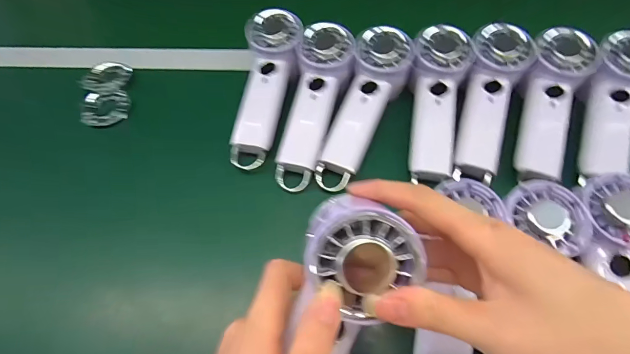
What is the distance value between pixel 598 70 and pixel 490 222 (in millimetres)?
322

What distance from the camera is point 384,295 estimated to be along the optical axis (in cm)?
18.1

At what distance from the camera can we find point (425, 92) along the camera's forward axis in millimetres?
385

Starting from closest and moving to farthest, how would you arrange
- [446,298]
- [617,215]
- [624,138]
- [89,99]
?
[446,298]
[617,215]
[624,138]
[89,99]

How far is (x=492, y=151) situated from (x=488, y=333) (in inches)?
9.72

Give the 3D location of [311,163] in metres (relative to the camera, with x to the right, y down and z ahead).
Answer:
(-0.003, -0.014, 0.364)

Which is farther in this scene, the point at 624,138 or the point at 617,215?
the point at 624,138

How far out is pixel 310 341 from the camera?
16.8 centimetres

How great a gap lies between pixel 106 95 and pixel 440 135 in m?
0.41

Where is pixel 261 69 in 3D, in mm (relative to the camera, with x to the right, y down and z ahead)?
(-63, -126, 411)

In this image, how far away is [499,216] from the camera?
0.943ft

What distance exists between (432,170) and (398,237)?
194mm

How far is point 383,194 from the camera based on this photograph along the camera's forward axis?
0.680ft

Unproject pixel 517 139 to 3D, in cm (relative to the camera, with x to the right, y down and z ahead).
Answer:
(21.7, -4.1, 37.5)

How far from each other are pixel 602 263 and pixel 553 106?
0.17 m

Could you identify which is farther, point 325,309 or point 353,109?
point 353,109

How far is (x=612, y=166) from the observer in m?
0.36

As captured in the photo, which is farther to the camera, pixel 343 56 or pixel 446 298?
pixel 343 56

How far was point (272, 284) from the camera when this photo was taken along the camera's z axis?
0.20 meters

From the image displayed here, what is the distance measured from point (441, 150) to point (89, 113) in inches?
16.35

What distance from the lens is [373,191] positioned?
0.692 feet

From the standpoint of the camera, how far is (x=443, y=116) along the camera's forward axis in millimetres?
375

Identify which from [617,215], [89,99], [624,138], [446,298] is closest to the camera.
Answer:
[446,298]
